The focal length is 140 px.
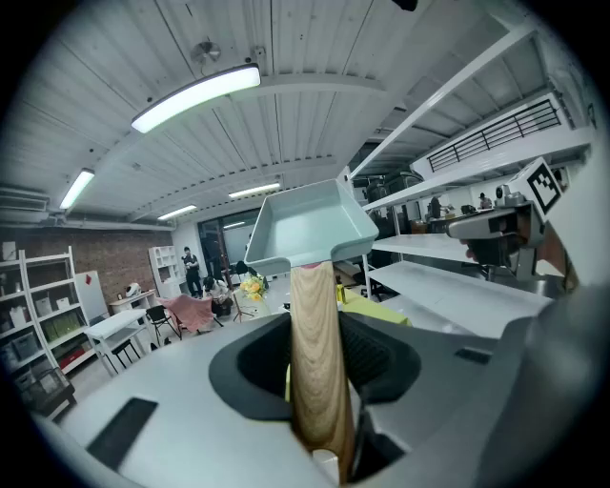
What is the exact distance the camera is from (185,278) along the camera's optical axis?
3.994 metres

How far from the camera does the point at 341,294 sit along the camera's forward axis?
0.901 meters

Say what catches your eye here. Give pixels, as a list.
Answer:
- pan (310,224)

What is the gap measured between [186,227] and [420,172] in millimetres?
8565

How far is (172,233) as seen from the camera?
13.481 ft

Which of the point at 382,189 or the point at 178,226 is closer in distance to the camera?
the point at 382,189

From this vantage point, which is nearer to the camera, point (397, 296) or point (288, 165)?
point (397, 296)

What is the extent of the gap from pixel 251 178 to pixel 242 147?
2.662 ft

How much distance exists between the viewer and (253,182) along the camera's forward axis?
11.382ft

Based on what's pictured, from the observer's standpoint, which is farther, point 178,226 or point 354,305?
point 178,226

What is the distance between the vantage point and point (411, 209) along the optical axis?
18.505 feet

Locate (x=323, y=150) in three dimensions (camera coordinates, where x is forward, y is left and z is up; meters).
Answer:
(2.645, -0.342, 1.912)

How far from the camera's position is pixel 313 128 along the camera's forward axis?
191.4 centimetres

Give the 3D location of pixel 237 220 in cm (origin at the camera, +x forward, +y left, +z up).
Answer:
(491.4, 251.2, 82.0)

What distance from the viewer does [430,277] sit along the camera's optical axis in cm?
113.0

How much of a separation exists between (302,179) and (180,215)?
14.475 ft

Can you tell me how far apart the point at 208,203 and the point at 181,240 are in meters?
1.779

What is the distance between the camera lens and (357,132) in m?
2.126
